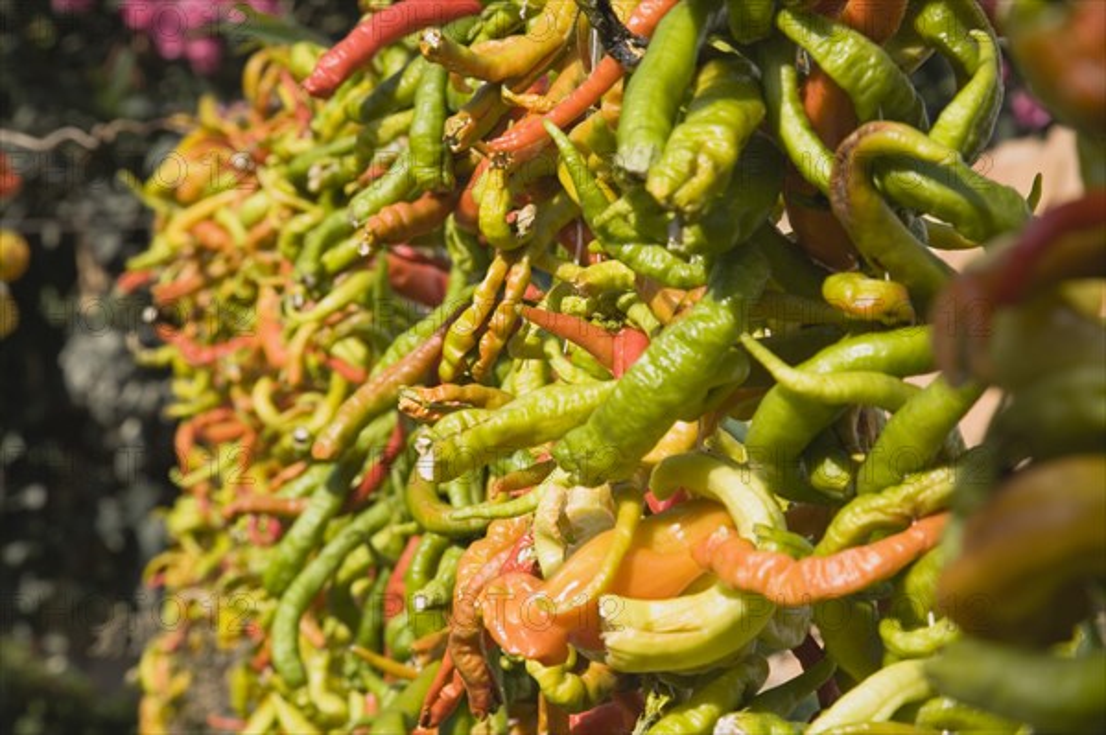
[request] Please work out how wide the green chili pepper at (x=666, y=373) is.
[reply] 3.1 cm
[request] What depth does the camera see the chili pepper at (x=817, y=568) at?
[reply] 83.0 cm
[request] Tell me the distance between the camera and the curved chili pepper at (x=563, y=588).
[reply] 90.3 cm
